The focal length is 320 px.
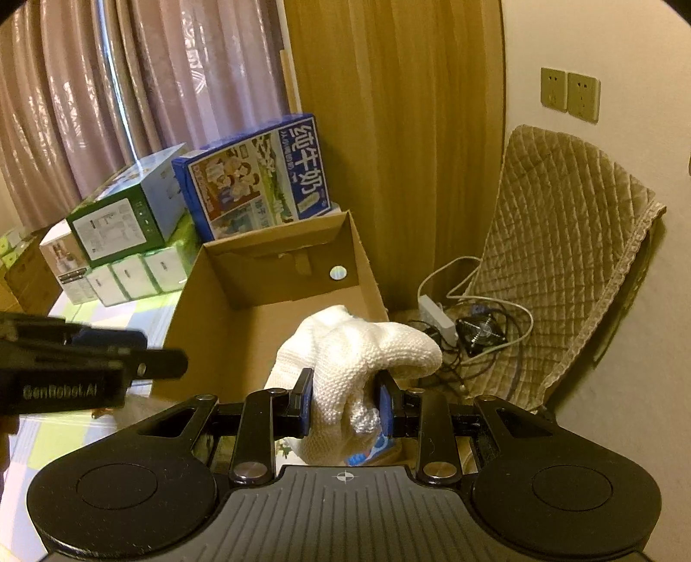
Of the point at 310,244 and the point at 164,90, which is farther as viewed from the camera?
the point at 164,90

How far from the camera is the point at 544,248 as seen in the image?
0.573m

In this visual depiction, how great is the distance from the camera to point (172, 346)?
0.291 metres

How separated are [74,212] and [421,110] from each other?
0.759 metres

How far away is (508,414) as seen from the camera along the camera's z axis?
7.7 cm

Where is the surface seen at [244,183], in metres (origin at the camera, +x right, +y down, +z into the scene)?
(-0.179, -0.209, 0.536)

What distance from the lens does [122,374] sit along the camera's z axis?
0.375 feet

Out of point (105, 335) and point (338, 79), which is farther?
point (338, 79)

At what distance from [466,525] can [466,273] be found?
0.983 metres

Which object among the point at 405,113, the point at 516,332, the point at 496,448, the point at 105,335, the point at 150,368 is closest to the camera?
the point at 496,448

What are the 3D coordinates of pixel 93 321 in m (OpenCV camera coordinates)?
(-0.537, 0.047, 0.538)

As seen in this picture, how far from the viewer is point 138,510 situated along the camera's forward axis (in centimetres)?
3.9

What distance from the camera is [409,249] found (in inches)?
34.68

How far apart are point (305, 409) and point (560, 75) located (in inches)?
28.63

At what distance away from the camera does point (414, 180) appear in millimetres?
752

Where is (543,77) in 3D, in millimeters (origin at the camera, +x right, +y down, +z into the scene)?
(420, -470, 466)

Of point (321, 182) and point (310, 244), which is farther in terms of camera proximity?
point (321, 182)

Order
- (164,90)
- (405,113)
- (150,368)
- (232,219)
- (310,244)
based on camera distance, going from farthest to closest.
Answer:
(164,90) → (405,113) → (232,219) → (310,244) → (150,368)

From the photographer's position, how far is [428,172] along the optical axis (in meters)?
0.742

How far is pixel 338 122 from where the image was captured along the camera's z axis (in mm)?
631

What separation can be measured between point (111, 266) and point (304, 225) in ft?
1.354

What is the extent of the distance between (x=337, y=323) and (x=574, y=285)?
55.0 centimetres

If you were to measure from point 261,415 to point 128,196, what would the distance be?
53.7 cm
